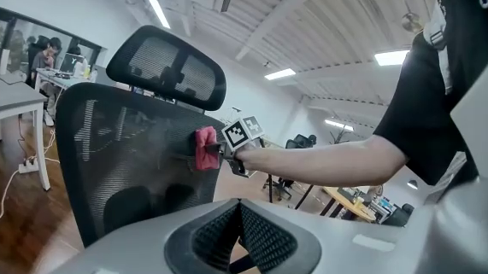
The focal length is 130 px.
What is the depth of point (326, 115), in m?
4.39
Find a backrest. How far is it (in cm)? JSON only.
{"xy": [127, 147], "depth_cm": 23.7}
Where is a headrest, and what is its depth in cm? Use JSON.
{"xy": [155, 61], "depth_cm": 24.9}
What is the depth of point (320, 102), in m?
3.70
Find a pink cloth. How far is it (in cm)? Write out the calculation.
Pixel: (205, 136)
Edge pixels: (203, 128), (208, 169)
Size in the image = sqrt((208 - 203)^2 + (169 - 128)^2) = 41 px
Physical size ≈ 13.0 cm
Depth = focal length * physical size / size in the image = 130 * 13.0 / 41 = 41.2 cm
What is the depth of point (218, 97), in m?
0.39
